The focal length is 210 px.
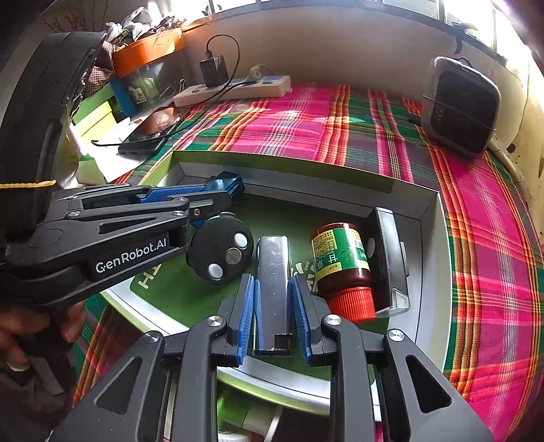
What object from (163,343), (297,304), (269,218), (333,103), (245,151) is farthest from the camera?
(333,103)

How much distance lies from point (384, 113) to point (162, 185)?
0.336 m

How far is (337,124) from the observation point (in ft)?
0.792

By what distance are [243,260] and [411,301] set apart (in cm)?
11.6

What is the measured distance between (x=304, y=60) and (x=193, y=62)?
336 mm

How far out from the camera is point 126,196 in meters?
0.122

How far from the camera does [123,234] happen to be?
67 millimetres

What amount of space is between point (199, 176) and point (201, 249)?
109mm

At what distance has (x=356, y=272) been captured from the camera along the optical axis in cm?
9.8

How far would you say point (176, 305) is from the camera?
128 millimetres

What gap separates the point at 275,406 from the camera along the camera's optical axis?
70 millimetres

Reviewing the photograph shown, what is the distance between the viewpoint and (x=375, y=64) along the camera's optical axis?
29.7cm

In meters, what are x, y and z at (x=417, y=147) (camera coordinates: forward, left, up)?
(0.205, -0.189, 0.104)

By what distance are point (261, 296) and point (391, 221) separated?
91mm

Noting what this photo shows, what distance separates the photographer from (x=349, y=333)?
67mm

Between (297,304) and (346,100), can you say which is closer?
(297,304)

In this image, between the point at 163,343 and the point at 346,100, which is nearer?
the point at 163,343

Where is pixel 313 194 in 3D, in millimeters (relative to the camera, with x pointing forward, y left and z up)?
(163, -34, 27)

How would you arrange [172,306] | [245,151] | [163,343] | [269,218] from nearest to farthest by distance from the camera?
[163,343] → [172,306] → [269,218] → [245,151]

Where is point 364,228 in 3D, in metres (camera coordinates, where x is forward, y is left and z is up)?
(0.132, -0.063, 0.000)

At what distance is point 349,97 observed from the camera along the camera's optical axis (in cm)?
30.5

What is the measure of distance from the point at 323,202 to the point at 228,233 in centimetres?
7.9

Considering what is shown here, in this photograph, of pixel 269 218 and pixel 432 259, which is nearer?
pixel 432 259
